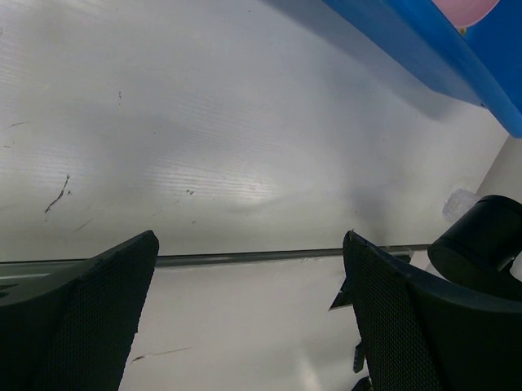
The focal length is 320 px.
quick check: the blue bin seen at (x=474, y=68) left or right of the tool tip
Tell me briefly. Confirmed: right.
Along the approach axis, how far is the blue bin seen at (x=474, y=68) ahead of the jaws? Tell me briefly. About 7.2 in along the axis.
